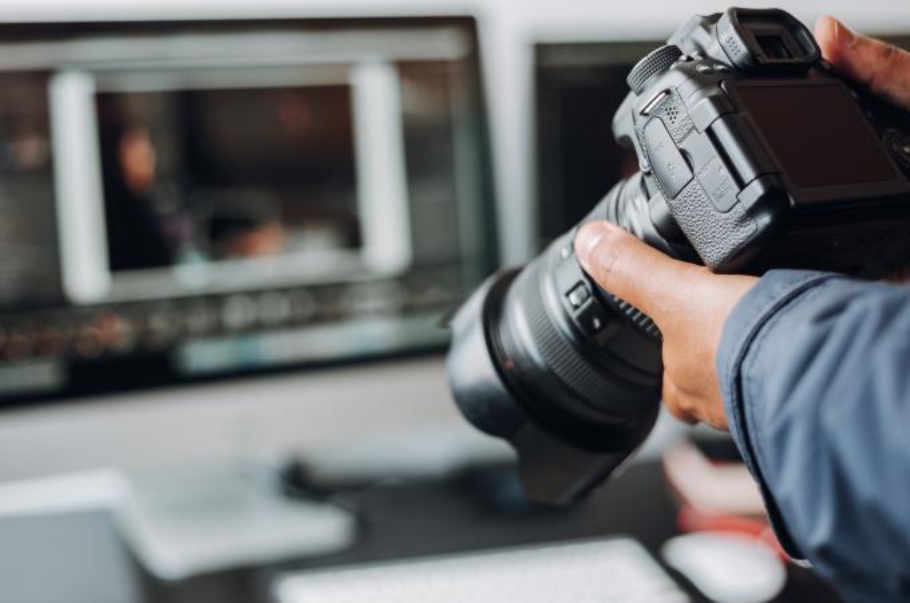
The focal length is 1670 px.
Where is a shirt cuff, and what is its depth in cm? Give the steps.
Position in the image: (734, 359)
Edge pixels: (766, 274), (784, 550)
Size in pixels = √((784 - 766)² + (550 - 274)²) = 277 px
Actual size ≈ 11.0 cm
Distance = focal length × actual size / size in pixels = 1670 × 11.0 / 277 = 66.3 cm
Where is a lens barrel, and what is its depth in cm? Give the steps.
Position in the image: (561, 363)
Edge pixels: (542, 500), (614, 186)
Size in pixels = √((614 - 542)² + (500 - 186)²) = 322 px
Actual size ≈ 15.8 cm
Distance = focal length × actual size / size in pixels = 1670 × 15.8 / 322 = 81.9 cm
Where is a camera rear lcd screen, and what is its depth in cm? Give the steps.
Position in the image: (816, 134)
Edge pixels: (739, 86), (893, 178)
Size in pixels = √((893 - 739)² + (178 - 86)²) = 179 px
Actual size ≈ 7.4 cm
Distance = focal length × actual size / size in pixels = 1670 × 7.4 / 179 = 69.0 cm
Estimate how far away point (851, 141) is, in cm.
69.3
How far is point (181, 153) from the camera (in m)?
1.108
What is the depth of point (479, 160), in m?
1.203
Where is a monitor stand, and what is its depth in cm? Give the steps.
Position in the image: (225, 521)
Edge pixels: (118, 516), (353, 524)
Size in pixels = √((353 - 118)² + (524 - 516)²) = 235 px
Actual size ≈ 16.5 cm
Distance = focal length × actual size / size in pixels = 1670 × 16.5 / 235 = 117.3 cm
